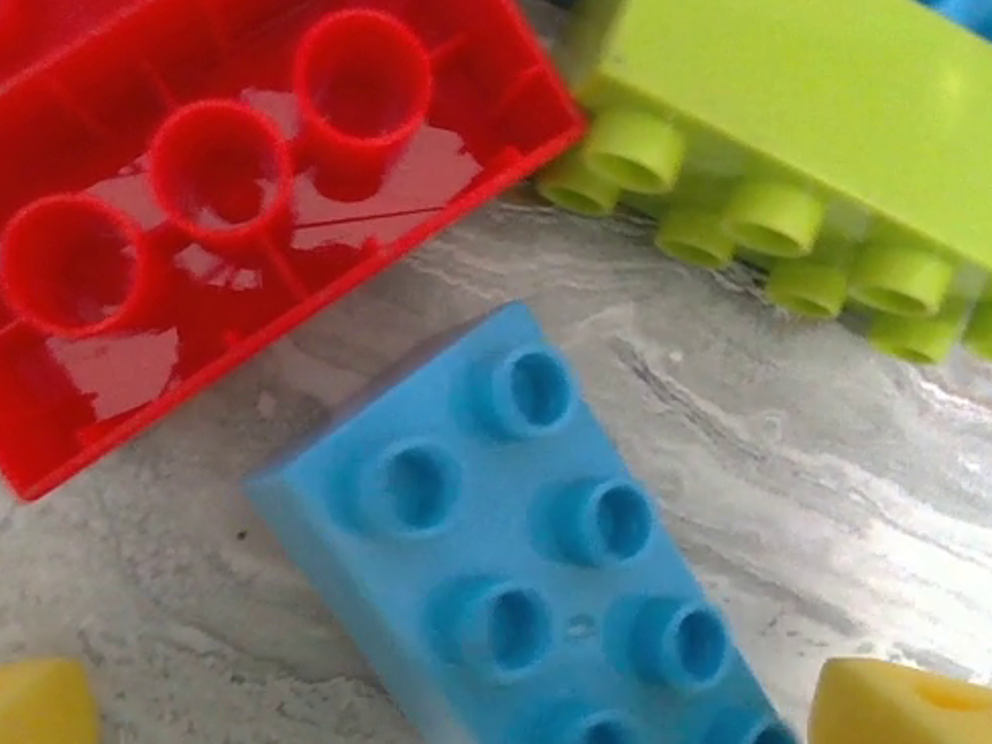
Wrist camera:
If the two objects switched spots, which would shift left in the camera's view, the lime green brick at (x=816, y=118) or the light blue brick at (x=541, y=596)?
the lime green brick

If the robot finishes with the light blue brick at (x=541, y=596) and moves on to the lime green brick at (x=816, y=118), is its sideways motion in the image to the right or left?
right

